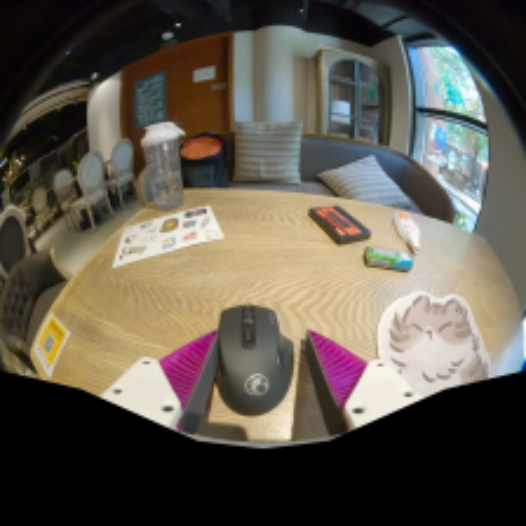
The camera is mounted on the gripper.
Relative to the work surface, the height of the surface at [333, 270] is zero centimetres.
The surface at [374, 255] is two centimetres above the work surface.
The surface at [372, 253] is two centimetres above the work surface.
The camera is twenty centimetres above the work surface.
